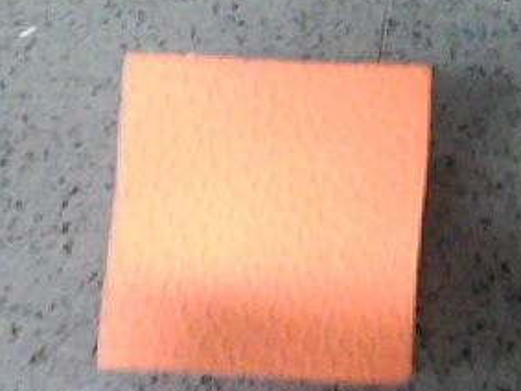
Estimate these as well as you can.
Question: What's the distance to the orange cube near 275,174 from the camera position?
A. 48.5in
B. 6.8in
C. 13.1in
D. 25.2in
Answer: B

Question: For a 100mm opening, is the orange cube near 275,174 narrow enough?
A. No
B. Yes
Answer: B

